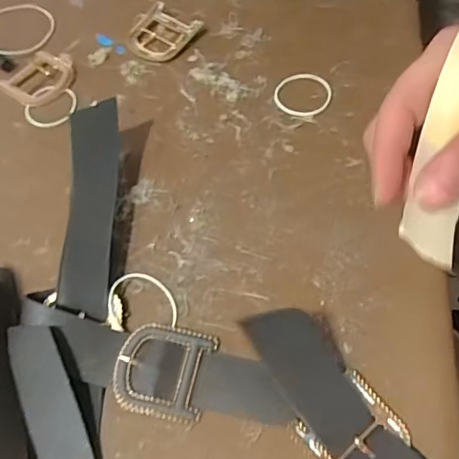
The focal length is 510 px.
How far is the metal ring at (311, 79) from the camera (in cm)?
36.7
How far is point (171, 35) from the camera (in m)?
0.398
